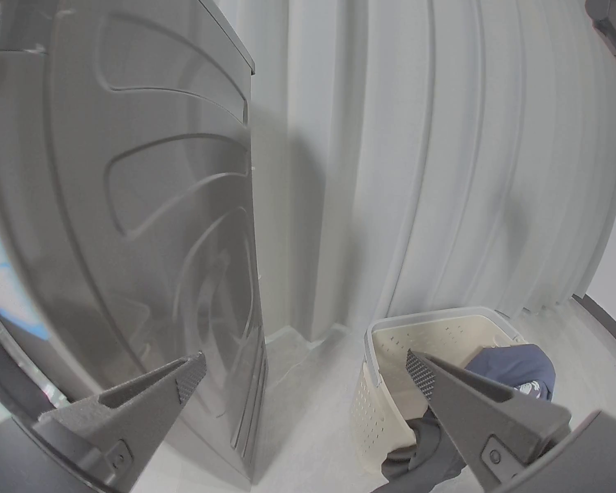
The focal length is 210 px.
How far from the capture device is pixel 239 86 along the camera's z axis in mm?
261

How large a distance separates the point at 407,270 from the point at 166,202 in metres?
0.76

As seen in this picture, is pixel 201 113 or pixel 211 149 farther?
pixel 211 149

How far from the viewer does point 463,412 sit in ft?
0.18

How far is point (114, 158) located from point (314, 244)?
53.1cm

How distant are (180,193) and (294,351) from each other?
72.6cm

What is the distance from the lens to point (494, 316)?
16.62 inches

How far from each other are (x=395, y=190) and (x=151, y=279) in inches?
23.00

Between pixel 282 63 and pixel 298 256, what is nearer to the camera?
pixel 282 63

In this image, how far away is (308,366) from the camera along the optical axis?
2.221ft

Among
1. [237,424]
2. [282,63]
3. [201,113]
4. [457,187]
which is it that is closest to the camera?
[201,113]

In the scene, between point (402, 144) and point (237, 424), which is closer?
point (237, 424)

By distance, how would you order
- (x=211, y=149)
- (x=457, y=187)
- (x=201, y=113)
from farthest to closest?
1. (x=457, y=187)
2. (x=211, y=149)
3. (x=201, y=113)

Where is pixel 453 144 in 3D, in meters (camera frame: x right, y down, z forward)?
(0.417, -0.290, 0.508)

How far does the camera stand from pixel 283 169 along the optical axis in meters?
0.57

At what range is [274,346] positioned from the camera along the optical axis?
0.75 m

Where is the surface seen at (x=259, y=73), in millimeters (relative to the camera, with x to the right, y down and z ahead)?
(-112, -411, 415)

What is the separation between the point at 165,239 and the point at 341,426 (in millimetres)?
653

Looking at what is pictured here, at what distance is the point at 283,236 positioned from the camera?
2.168ft

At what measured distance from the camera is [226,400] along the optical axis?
0.24 metres

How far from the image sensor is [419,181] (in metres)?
0.53

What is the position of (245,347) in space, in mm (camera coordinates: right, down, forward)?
(-112, 181, 352)

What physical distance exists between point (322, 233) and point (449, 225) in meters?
0.40
